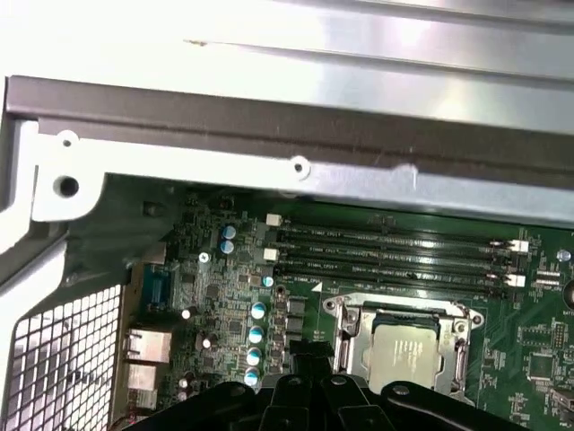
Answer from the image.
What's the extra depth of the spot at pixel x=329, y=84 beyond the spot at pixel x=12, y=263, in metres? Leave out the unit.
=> 0.170
